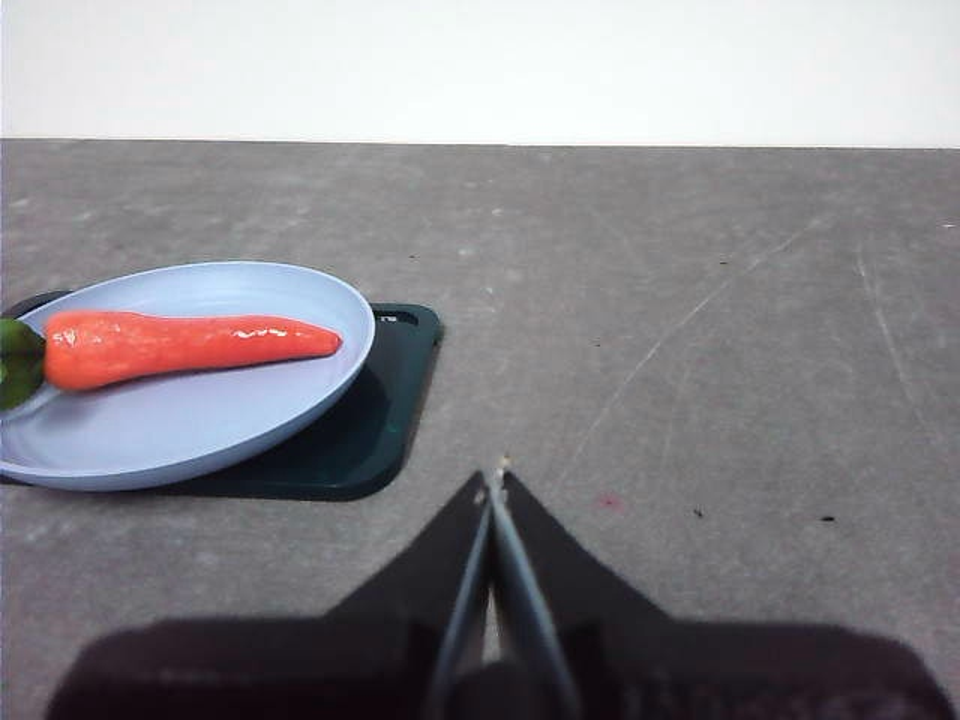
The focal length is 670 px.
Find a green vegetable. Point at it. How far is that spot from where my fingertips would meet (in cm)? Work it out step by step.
Where the fingertips would meet: pixel (497, 520), depth ≈ 12.3 cm
Green vegetable: pixel (21, 345), depth ≈ 31.6 cm
Ahead = object depth - fingertip depth = 31.6 - 12.3 = 19.3 cm
Right of the fingertips ≈ -22.0 cm
Down from the fingertips ≈ -3.5 cm
Distance = √(ahead² + right² + down²) = √(19.3² + (-22.0)² + (-3.5)²) = 29.5 cm
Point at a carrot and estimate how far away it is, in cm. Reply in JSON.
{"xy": [98, 348], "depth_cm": 32.4}
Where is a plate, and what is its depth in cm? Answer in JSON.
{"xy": [165, 428], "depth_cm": 32.0}
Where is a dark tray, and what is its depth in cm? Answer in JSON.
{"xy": [351, 450], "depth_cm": 30.9}
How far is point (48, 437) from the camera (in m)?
0.313
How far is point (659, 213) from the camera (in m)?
0.566
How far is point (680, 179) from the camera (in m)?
0.637
